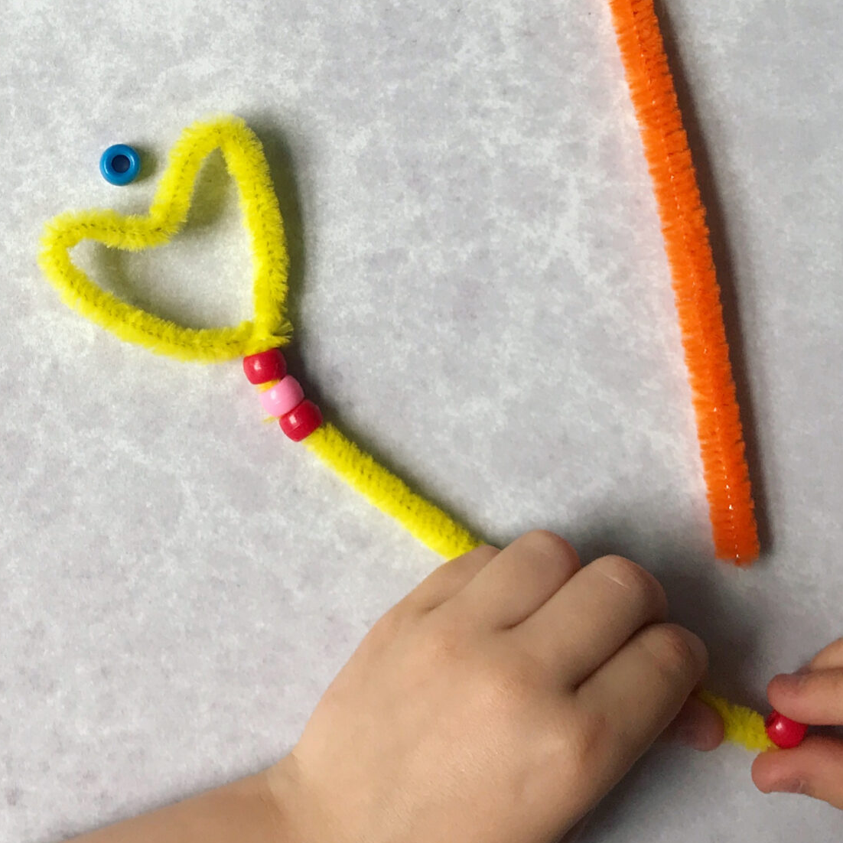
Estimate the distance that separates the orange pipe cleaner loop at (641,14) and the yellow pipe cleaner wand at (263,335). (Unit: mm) The distance is about 98 millimeters.
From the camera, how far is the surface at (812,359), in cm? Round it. About 36 centimeters from the camera.
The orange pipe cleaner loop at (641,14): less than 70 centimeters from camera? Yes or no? Yes.
